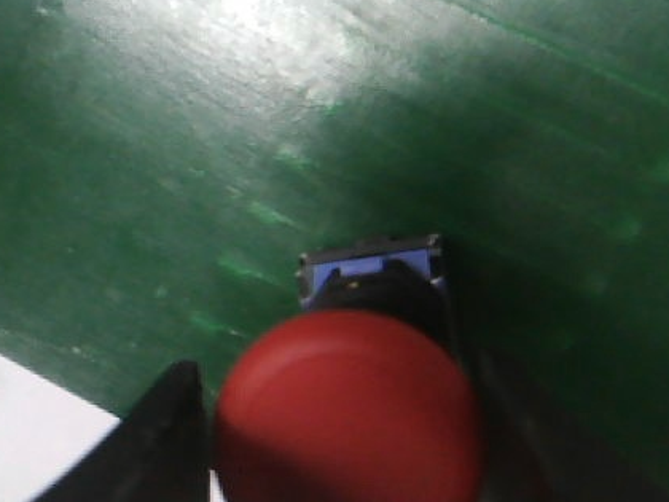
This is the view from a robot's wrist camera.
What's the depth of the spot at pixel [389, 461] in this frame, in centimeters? It's roughly 9.7cm from the lens.
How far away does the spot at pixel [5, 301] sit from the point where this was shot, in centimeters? The camera is 18.7cm from the spot at pixel [5, 301].
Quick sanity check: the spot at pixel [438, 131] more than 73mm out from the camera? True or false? true
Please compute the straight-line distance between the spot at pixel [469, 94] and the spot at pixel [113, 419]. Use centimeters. Estimated: 16.5cm.
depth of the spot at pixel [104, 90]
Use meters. Around 0.177m.
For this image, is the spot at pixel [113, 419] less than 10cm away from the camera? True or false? false
